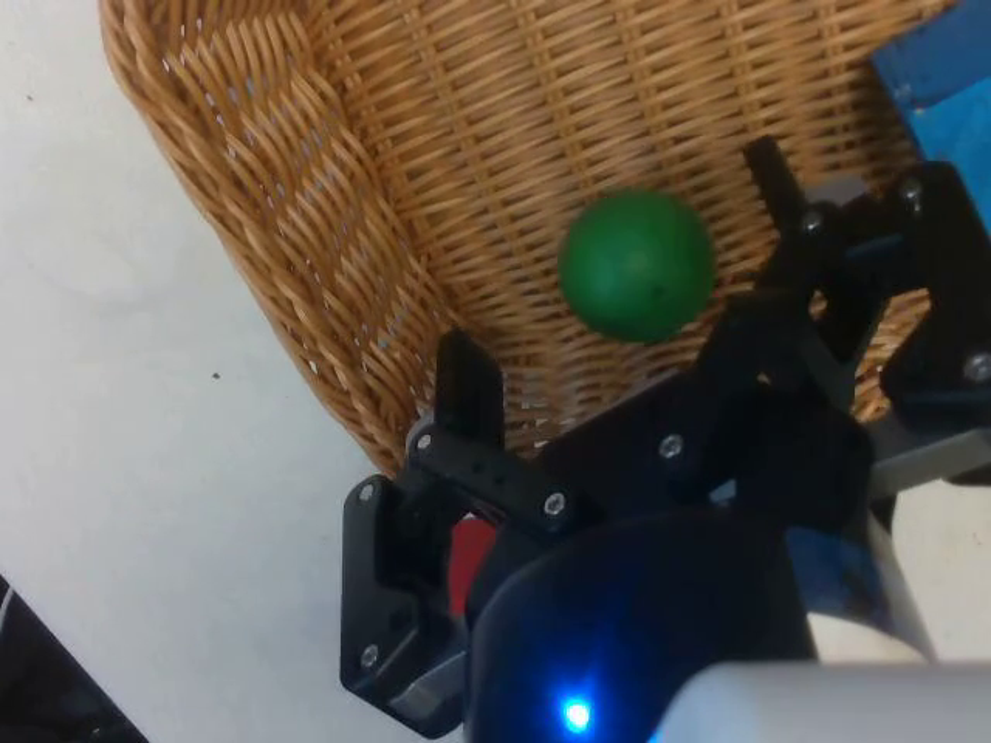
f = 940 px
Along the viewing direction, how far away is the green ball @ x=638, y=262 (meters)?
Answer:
0.256 m or so.
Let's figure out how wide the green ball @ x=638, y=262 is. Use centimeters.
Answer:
4.3 cm
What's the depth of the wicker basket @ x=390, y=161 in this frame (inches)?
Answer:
11.3 in, roughly.
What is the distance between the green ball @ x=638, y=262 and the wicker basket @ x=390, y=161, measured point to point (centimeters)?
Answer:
Somewhere around 8.5 cm.
